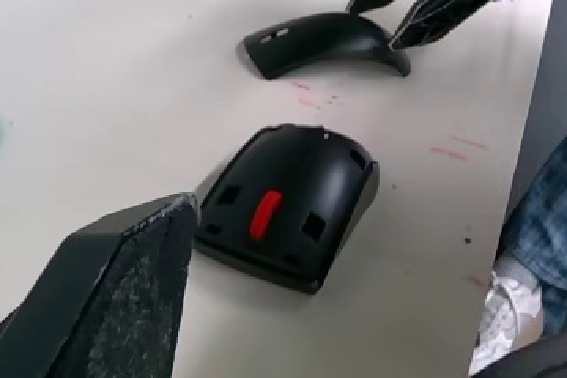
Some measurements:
The real-world width of the mouse located at x=282, y=207 is close to 0.057 metres.
Looking through the camera, the mouse located at x=282, y=207 is about 0.235 metres away.
